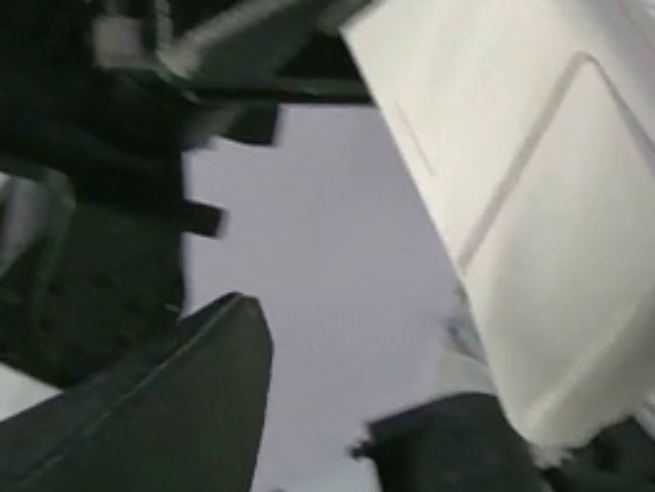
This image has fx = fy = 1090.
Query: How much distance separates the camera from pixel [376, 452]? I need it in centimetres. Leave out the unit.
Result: 47.3
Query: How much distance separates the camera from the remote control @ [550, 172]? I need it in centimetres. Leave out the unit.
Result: 15.4
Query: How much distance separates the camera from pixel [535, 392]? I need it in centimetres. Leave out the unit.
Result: 15.9
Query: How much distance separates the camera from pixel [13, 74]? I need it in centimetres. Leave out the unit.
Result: 32.1
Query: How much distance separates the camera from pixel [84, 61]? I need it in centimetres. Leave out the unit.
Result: 32.5
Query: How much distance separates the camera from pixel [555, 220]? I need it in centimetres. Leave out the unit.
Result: 15.3
